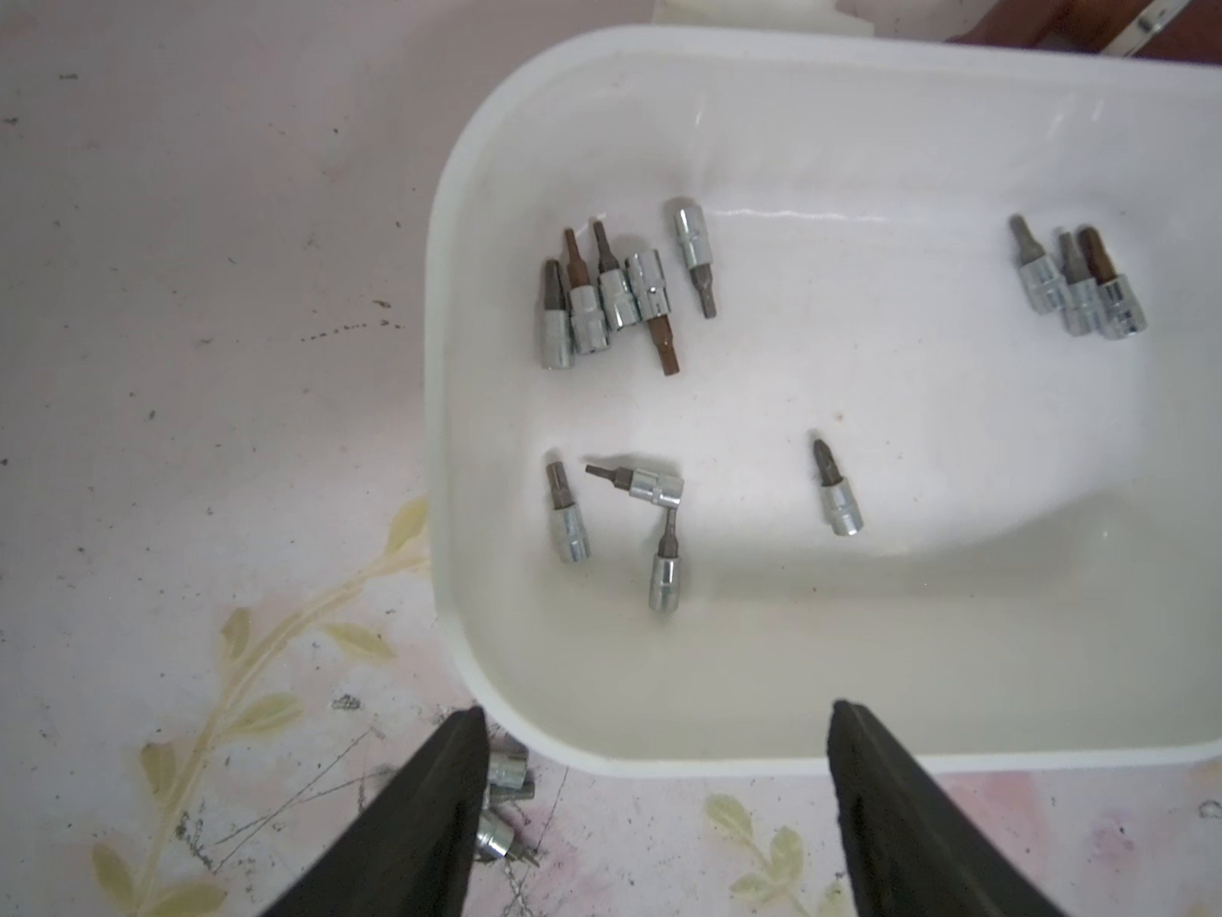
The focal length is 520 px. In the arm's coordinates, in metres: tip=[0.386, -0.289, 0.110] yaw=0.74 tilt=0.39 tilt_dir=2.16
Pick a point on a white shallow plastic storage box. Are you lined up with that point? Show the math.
White shallow plastic storage box: at (1092, 594)
Going straight down, the gripper lands at: (643, 573)
Error right in the image ≈ 0.167 m
Error up in the image ≈ -0.009 m
Image right, in the arm's axes = (cos(yaw), sin(yaw)) = (cos(0.74), sin(0.74)) = (0.738, 0.674)
Image up, in the arm's axes = (-sin(yaw), cos(yaw)) = (-0.674, 0.738)
Move = error right * image right + error up * image up = 0.167 * (0.738, 0.674) + (-0.009) * (-0.674, 0.738) = (0.129, 0.106) m
Goal = tip + move = (0.386, -0.289) + (0.129, 0.106) = (0.515, -0.183) m
Length of the move = sqrt(0.129^2 + 0.106^2) = 0.167 m
Lined up (within 0.02 m)? 0.167 >= 0.02, so no
